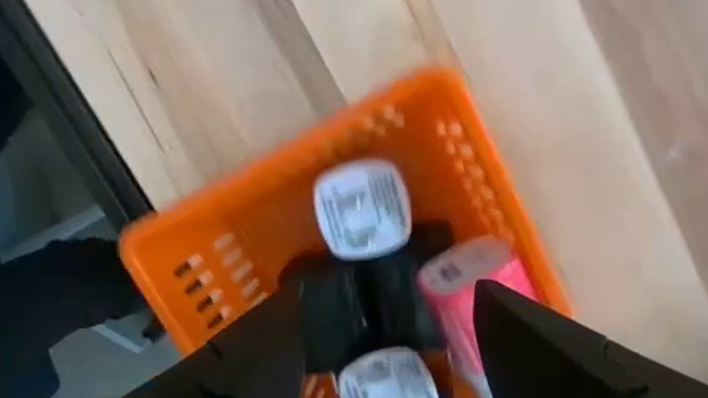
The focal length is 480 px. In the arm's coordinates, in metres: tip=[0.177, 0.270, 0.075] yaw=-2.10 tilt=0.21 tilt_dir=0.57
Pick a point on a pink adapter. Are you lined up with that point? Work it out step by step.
Pink adapter: pixel (463, 278)
Going straight down, the gripper lands at: (419, 226)
Error right in the image ≈ 0.016 m
Error up in the image ≈ -0.009 m
Image right, in the arm's axes = (cos(yaw), sin(yaw)) = (cos(-2.10), sin(-2.10)) = (-0.505, -0.863)
Image up, in the arm's axes = (-sin(yaw), cos(yaw)) = (0.863, -0.505)
Move = error right × image right + error up × image up = 0.016 × (-0.505, -0.863) + (-0.009) × (0.863, -0.505) = (-0.016, -0.009) m
New position = tip + move = (0.177, 0.270) + (-0.016, -0.009) = (0.161, 0.261) m
Length of the move = √((-0.016)² + (-0.009)²) = 0.018 m
Lined up (within 0.02 m)? 0.018 < 0.02, so yes
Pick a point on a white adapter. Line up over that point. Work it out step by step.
White adapter: pixel (362, 207)
Going straight down, the gripper lands at: (419, 226)
Error right in the image ≈ -0.017 m
Error up in the image ≈ 0.009 m
Image right, in the arm's axes = (cos(yaw), sin(yaw)) = (cos(-2.10), sin(-2.10)) = (-0.505, -0.863)
Image up, in the arm's axes = (-sin(yaw), cos(yaw)) = (0.863, -0.505)
Move = error right × image right + error up × image up = -0.017 × (-0.505, -0.863) + 0.009 × (0.863, -0.505) = (0.016, 0.010) m
New position = tip + move = (0.177, 0.270) + (0.016, 0.010) = (0.193, 0.280) m
Length of the move = √(0.016² + 0.010²) = 0.019 m
Lined up before the move (within 0.02 m)? 0.019 < 0.02, so yes
